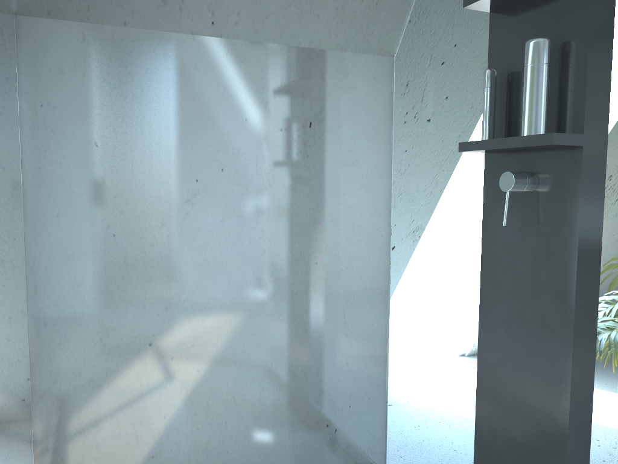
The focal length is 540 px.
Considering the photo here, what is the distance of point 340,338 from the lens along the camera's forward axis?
1.61 meters

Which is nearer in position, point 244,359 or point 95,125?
point 95,125

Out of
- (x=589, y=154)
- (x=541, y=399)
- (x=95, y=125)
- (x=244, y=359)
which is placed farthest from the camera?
(x=244, y=359)

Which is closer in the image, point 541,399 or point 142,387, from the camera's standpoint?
point 541,399

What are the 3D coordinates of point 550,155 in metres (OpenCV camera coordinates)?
(0.45, -0.14, 1.00)

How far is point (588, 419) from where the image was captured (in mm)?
999

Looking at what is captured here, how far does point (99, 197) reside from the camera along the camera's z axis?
4.33ft

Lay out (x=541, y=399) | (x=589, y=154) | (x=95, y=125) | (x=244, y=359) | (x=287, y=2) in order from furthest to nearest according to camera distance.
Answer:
(x=244, y=359) > (x=287, y=2) > (x=95, y=125) > (x=541, y=399) > (x=589, y=154)

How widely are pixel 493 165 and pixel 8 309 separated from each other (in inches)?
39.2

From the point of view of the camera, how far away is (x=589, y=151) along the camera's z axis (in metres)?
0.94

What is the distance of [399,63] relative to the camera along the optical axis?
1.58 meters

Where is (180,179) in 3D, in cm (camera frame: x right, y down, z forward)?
(-34, -14, 139)

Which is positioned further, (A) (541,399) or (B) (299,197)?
(B) (299,197)

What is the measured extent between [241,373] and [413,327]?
0.51m

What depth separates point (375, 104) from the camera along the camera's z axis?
1592 millimetres

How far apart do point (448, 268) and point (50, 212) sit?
100cm

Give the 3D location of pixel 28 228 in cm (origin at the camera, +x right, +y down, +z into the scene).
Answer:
(-66, -1, 127)

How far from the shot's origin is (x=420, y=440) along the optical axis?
153 centimetres

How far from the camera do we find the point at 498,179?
113cm

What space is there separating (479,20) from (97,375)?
1.27m

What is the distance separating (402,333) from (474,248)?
0.42 metres

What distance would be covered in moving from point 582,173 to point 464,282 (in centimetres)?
47

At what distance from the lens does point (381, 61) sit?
1587mm
